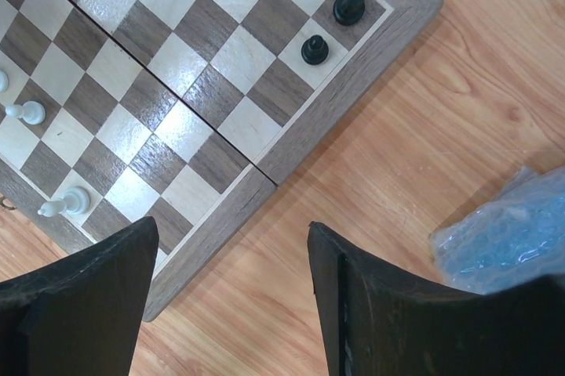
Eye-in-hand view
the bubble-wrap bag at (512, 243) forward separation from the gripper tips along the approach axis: 0.012 metres
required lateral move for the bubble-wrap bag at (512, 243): right
